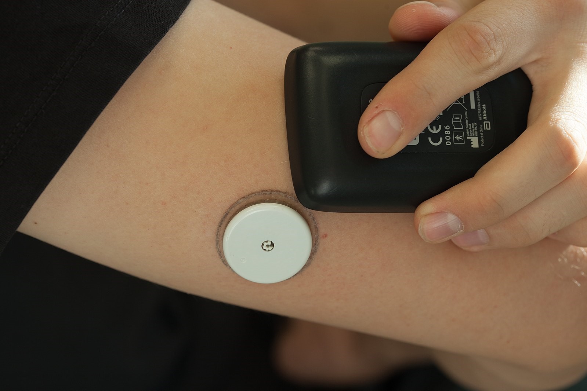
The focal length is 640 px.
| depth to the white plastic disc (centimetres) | 25 |
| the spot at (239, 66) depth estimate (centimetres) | 25 |
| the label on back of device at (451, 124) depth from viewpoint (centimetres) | 24 |
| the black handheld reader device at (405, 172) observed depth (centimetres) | 24 |
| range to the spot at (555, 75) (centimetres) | 25 |
